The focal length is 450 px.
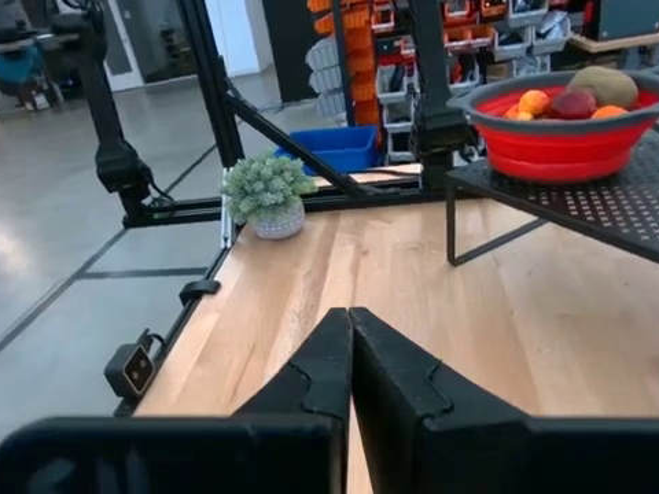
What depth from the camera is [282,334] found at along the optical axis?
1.834 feet

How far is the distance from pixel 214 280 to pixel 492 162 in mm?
429

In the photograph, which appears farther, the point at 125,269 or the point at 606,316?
the point at 125,269

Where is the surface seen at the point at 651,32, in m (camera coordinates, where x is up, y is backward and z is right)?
(0.923, -1.990, 1.378)

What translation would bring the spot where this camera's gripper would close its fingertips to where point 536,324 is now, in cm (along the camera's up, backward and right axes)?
(-6.8, -40.0, 22.6)

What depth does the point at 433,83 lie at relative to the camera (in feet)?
2.338

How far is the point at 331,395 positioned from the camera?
6.3 centimetres

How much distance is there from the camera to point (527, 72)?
2.153 meters

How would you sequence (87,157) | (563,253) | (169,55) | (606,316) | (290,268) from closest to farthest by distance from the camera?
(606,316) → (563,253) → (290,268) → (87,157) → (169,55)

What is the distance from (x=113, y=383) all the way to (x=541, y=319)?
19.10 inches

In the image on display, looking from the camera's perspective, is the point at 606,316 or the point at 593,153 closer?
the point at 593,153

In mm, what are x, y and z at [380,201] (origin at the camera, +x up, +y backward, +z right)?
(83, -816, 91)

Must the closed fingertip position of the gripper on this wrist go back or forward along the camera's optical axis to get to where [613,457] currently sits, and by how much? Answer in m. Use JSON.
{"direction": "back", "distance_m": 0.073}

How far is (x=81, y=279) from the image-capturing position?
244.1 centimetres

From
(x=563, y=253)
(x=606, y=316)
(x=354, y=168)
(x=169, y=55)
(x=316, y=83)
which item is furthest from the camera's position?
(x=169, y=55)

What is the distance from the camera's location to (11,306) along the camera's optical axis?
2295mm

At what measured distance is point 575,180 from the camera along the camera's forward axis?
475 mm

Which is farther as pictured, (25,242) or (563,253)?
(25,242)

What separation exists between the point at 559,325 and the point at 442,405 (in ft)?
1.657

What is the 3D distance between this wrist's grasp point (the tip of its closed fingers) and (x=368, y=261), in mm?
564

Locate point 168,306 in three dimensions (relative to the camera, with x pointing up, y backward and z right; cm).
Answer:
(-29.1, -210.0, -78.5)

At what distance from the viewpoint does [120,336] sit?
194.8cm

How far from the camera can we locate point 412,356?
0.257 ft

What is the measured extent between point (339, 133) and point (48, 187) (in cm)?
293.9

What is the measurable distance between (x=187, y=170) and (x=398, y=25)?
79.95 inches

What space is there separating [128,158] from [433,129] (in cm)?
56.1

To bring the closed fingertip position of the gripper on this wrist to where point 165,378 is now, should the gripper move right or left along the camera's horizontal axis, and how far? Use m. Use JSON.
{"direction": "left", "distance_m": 0.202}
